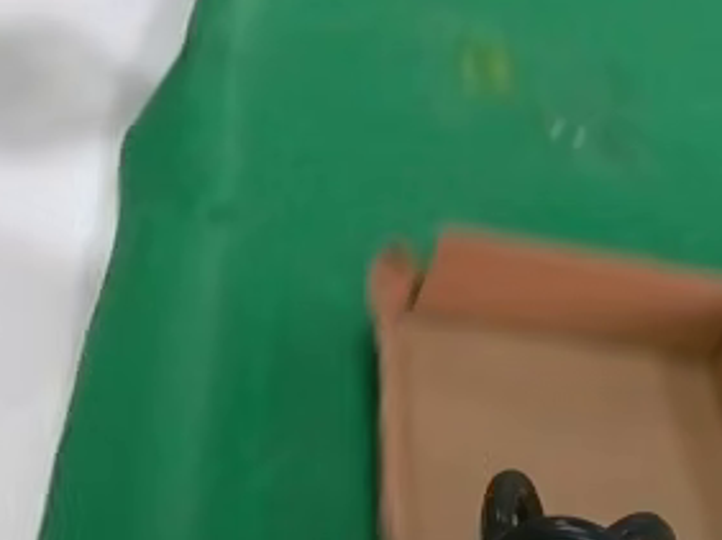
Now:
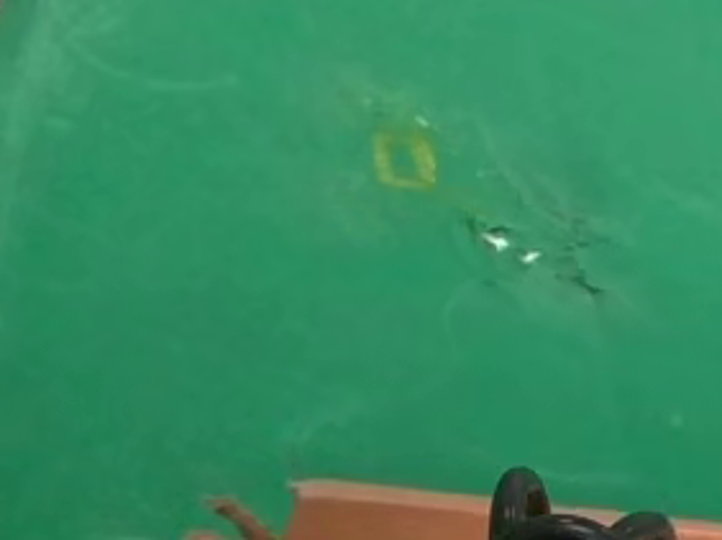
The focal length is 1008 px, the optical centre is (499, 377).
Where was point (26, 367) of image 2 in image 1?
[255, 189]
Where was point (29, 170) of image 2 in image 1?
[248, 66]
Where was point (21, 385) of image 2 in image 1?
[253, 199]
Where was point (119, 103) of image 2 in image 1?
[288, 33]
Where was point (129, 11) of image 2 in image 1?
out of view
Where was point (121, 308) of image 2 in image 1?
[307, 158]
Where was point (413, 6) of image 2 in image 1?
out of view
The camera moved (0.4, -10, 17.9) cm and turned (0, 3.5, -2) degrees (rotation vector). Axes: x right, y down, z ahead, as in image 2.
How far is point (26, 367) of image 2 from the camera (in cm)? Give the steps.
Same point in image 1: (255, 189)
Lens distortion: small
With the camera's turn undone = (255, 189) rotated by (0, -3.5, 2) degrees = (196, 176)
Disparity in y = 176 − 367 = -191 px
Pixels from centre = 176 − 377 = -201 px
Depth = (focal length × move down − pixels from centre × move ahead) / disparity = (1008 × (-10) − (-201) × 17.9) / (-191) = (-10080 − (-3597.9)) / (-191) = -6482.1 / (-191) = 33.9 cm
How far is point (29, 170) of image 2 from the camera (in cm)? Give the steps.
Same point in image 1: (248, 66)
Lens distortion: small
With the camera's turn undone = (248, 66) rotated by (0, -3.5, 2) degrees = (193, 51)
Disparity in x = 193 − 29 = 164 px
Pixels from centre = 193 − 499 = -306 px
Depth = (focal length × move right − pixels from centre × move ahead) / disparity = (1008 × 0.4 − (-306) × 17.9) / 164 = (403.2 − (-5477.4)) / 164 = 5880.6 / 164 = 35.9 cm
